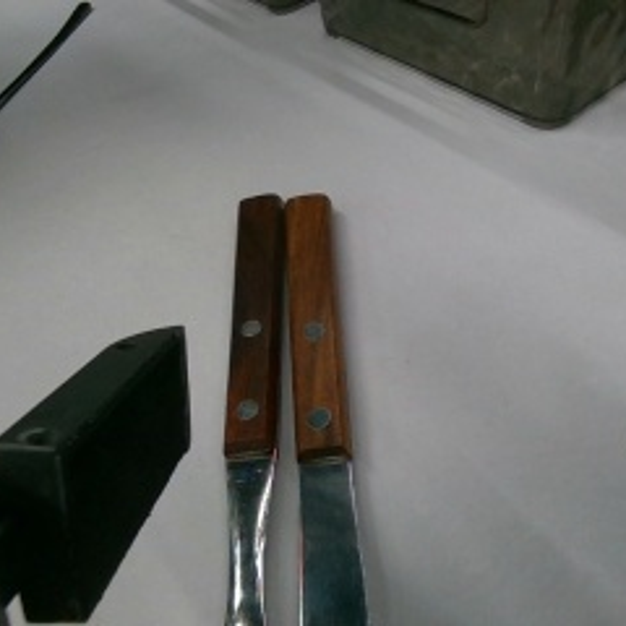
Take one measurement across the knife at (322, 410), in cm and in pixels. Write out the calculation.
True size ≈ 1.3 cm
Endpoints: (295, 412), (347, 410)
Apparent size = √((347 - 295)² + (412 - 410)²) = 52 px
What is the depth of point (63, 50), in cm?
32.9
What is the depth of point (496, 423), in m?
0.142
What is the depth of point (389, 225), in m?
0.194
